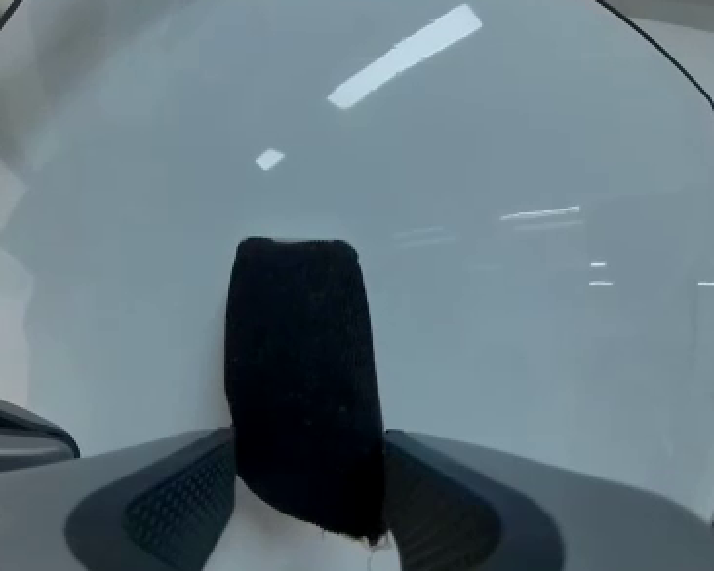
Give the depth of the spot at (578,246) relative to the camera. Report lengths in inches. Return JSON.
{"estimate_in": 8.1}
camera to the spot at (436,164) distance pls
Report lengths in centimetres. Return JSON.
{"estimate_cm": 18.2}
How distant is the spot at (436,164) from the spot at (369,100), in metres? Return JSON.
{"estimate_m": 0.062}
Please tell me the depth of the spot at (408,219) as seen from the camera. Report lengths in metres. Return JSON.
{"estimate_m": 0.172}
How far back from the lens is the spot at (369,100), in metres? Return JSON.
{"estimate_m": 0.179}
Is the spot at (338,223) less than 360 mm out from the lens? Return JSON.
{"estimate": true}
